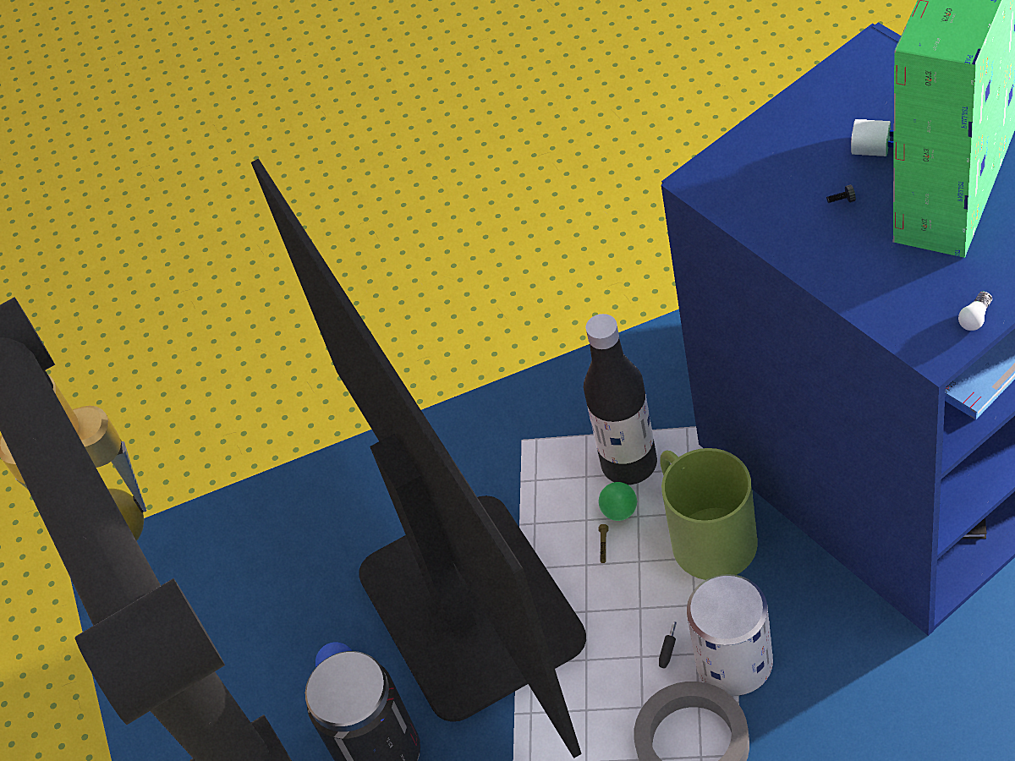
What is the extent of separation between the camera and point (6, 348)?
4.823ft

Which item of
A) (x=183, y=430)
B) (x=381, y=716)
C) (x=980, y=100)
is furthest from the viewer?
(x=183, y=430)

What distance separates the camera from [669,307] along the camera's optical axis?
3.124m

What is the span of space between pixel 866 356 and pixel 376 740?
1.853 ft

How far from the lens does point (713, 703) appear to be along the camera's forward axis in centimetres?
164.7

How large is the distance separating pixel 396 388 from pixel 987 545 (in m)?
0.657

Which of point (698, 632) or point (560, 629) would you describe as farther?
point (560, 629)

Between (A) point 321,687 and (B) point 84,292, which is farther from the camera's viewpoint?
(B) point 84,292

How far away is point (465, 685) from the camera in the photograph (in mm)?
1713

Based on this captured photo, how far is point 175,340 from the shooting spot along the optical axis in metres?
3.277

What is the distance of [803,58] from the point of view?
3442 mm

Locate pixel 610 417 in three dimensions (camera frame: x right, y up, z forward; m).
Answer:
(0.102, -0.037, 1.738)

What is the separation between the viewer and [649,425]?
1.785m

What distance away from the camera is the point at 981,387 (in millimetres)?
1495

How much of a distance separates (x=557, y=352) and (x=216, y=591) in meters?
1.353

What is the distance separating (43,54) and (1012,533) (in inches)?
108.69

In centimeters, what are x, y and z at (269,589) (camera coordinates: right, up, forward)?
(-24.9, -21.9, 183.1)
